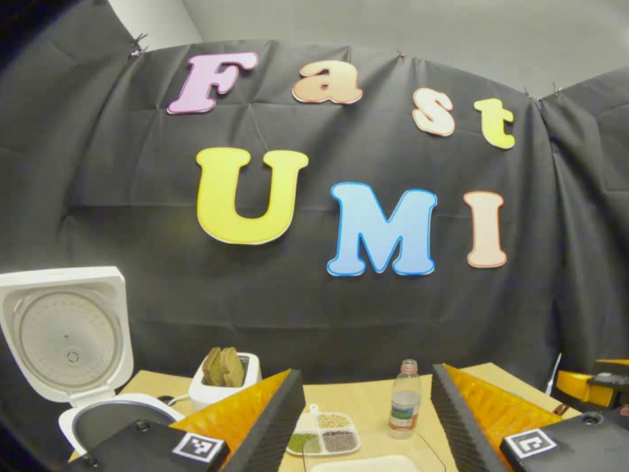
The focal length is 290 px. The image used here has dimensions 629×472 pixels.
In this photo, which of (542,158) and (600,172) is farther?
(542,158)

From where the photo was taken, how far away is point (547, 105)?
0.835 metres

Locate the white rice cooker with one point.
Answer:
(84, 370)

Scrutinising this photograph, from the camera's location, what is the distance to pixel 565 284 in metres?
0.747

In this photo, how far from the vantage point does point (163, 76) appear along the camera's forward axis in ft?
2.848

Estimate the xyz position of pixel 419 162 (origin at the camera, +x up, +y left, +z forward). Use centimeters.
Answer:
(29.6, -35.5, 91.1)

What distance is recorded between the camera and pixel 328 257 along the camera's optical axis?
877mm

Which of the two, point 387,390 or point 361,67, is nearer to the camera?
point 387,390

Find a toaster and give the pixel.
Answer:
(209, 393)

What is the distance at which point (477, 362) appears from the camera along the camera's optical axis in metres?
0.881

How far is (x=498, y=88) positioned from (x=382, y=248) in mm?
1000

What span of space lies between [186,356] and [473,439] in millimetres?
972

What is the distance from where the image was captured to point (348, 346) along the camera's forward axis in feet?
2.829

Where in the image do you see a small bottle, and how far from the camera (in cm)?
[404,410], 46.1 cm

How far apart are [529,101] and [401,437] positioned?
5.011 ft

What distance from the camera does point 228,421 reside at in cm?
8.7

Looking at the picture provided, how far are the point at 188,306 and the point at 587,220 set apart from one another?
1431 millimetres

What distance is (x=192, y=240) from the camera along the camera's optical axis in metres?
0.844

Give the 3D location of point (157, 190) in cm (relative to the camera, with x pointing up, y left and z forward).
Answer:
(17.2, 52.7, 84.0)
